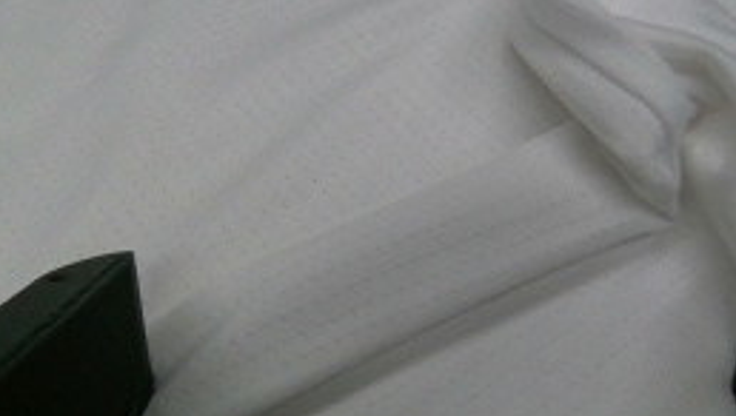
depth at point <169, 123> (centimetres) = 15
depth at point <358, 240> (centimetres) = 11
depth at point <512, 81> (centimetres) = 15
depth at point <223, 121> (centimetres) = 15
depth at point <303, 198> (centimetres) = 13
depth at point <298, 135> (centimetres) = 15
